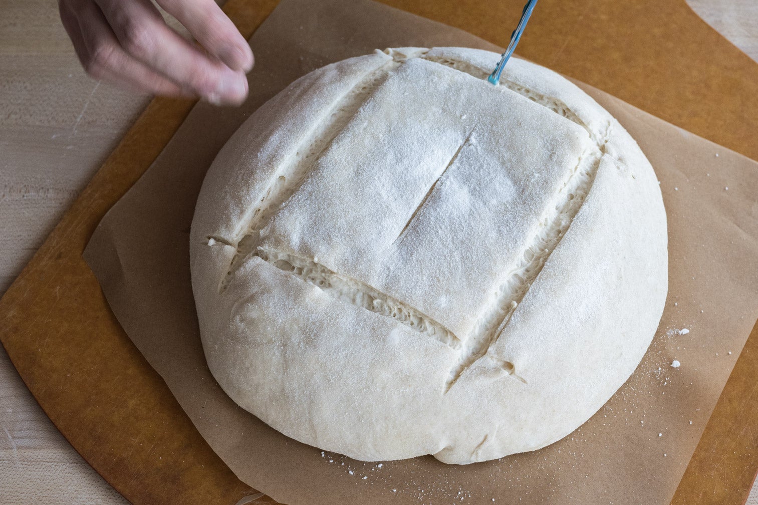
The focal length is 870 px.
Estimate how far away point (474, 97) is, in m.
0.60
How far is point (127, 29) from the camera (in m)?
0.47
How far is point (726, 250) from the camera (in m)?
0.65
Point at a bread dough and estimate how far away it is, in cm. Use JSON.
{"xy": [429, 256], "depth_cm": 54.3}
